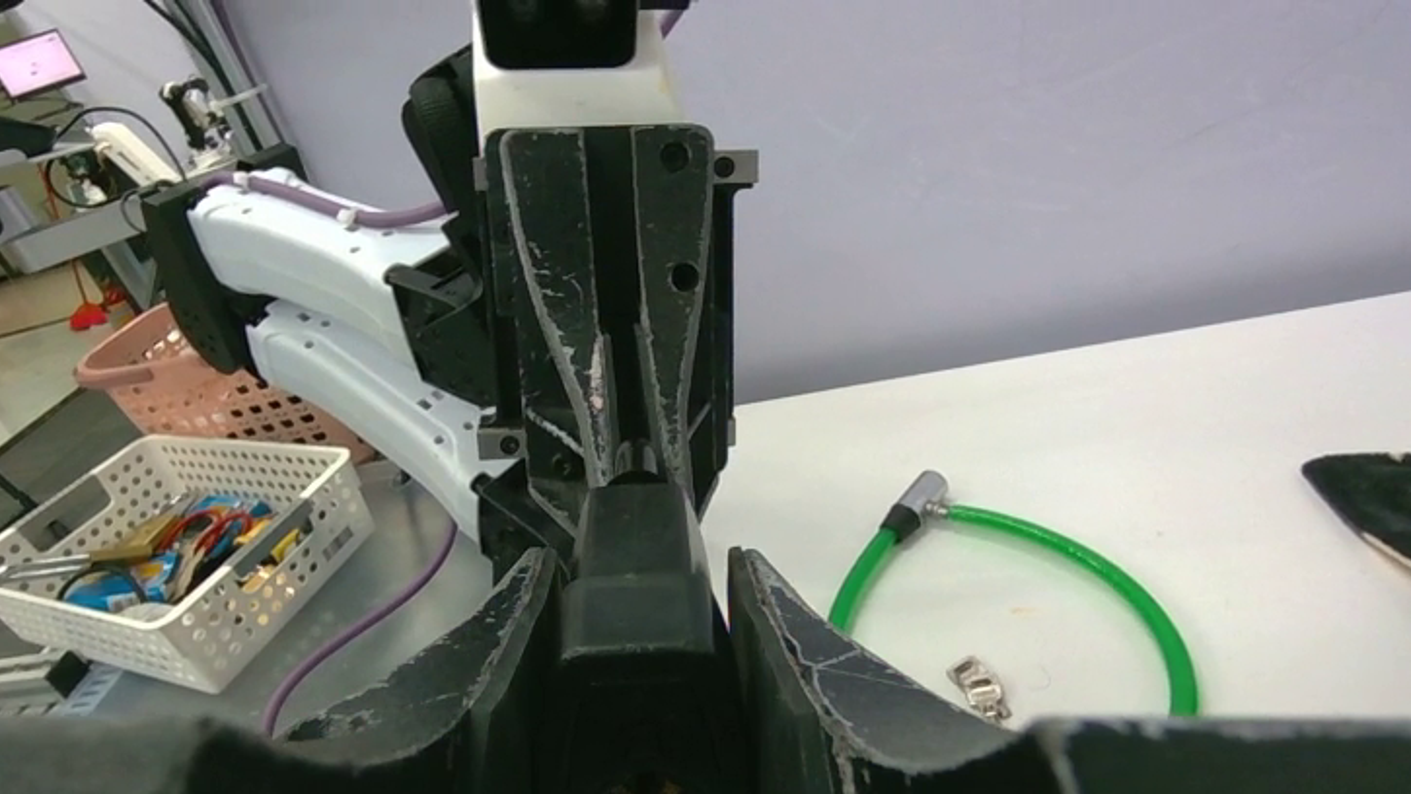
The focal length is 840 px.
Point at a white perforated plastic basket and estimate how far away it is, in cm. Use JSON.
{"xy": [195, 647], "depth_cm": 58.7}
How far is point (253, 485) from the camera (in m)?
0.78
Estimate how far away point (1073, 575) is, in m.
0.49
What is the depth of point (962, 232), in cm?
67.1
